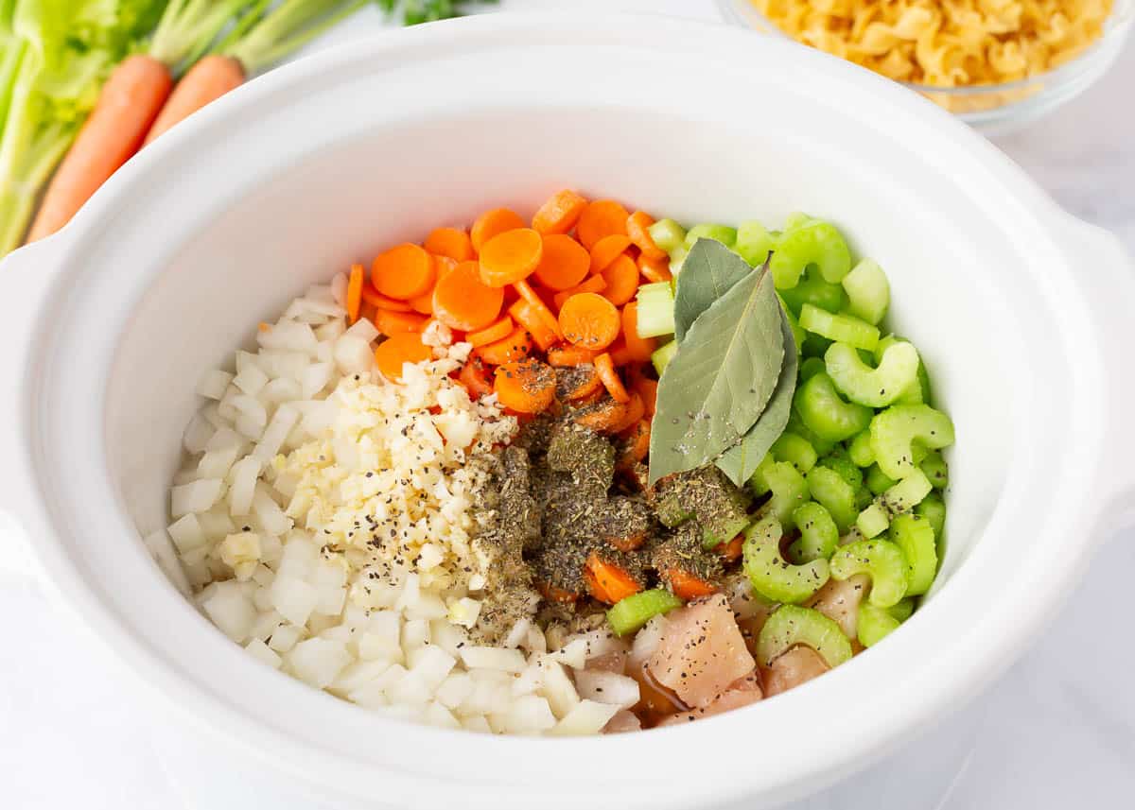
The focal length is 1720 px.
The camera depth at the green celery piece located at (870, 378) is 19 inches.
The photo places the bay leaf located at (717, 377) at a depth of 19 inches.
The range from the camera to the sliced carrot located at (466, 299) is 20 inches.
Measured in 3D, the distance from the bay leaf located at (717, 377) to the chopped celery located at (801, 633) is 3 inches.
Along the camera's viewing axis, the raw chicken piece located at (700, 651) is 18 inches out.
